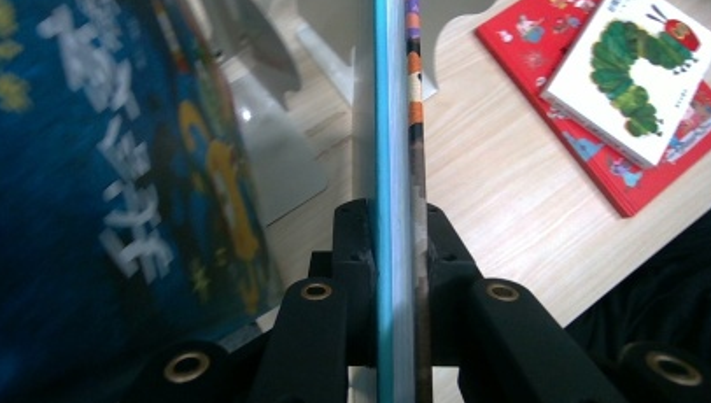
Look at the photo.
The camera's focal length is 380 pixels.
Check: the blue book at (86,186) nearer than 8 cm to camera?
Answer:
no
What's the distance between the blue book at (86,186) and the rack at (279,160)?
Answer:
About 26.2 cm apart.
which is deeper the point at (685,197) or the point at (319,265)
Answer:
The farther one is the point at (685,197).
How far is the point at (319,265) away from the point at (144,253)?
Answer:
Just about 6.4 cm.
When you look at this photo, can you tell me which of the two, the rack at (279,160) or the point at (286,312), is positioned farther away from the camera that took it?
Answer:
I'd go with the rack at (279,160).
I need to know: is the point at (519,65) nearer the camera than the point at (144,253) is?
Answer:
no
